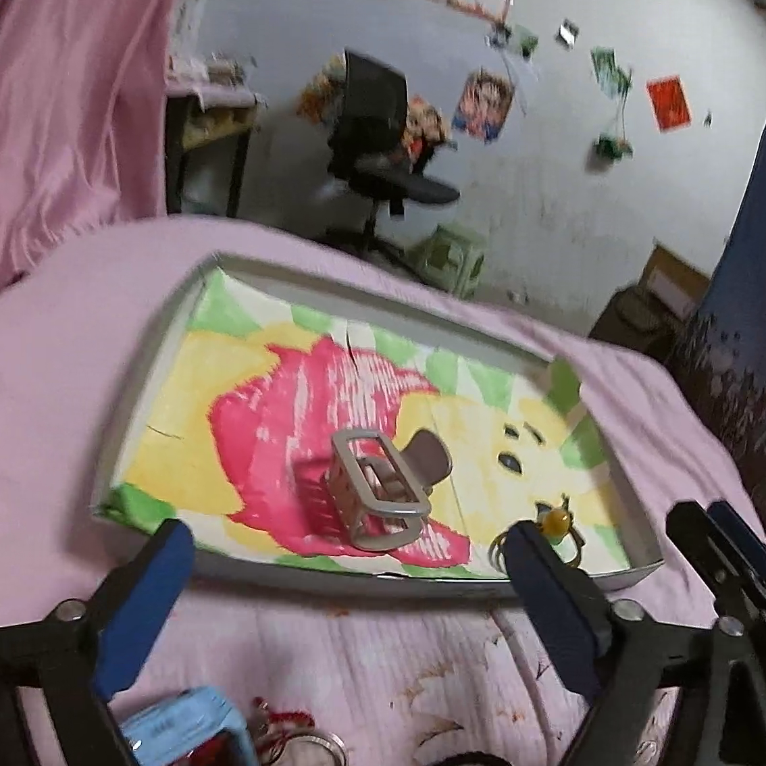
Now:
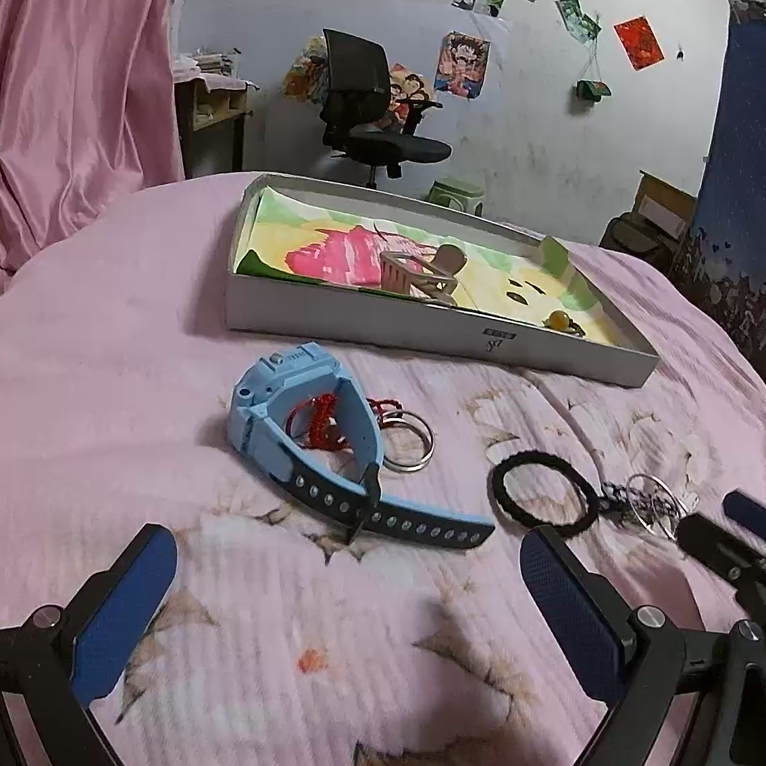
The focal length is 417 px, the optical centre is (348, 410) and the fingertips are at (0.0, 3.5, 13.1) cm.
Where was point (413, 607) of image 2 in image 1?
out of view
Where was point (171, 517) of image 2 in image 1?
out of view
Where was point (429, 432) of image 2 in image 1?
[343, 751]
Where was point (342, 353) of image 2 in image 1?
[253, 615]
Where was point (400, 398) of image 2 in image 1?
[316, 699]
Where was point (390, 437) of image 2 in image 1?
[293, 759]
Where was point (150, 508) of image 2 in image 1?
out of view
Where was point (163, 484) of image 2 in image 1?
out of view
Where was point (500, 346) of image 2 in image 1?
[472, 596]
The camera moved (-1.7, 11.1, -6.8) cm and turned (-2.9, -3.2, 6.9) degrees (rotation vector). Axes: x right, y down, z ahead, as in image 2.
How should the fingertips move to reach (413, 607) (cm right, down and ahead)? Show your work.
Match in image 1: out of view, so can't triangulate
Depth by eye ≈ 11.2 cm
Right of the camera ≈ 1.9 cm
Down from the camera ≈ 5.8 cm
From the fingertips = (right, down, depth) - fingertips = (1.9, 5.8, 11.2) - (0.0, 3.5, 13.1) = (1.9, 2.3, -1.9) cm
Would closing now pinch that exact spot? maybe
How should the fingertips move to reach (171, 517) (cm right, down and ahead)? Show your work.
Match in image 1: out of view, so can't triangulate
Depth by eye ≈ 11.3 cm
Right of the camera ≈ -5.3 cm
Down from the camera ≈ 3.2 cm
From the fingertips = (right, down, depth) - fingertips = (-5.3, 3.2, 11.3) - (0.0, 3.5, 13.1) = (-5.3, -0.3, -1.8) cm
Would closing now pinch that exact spot? no
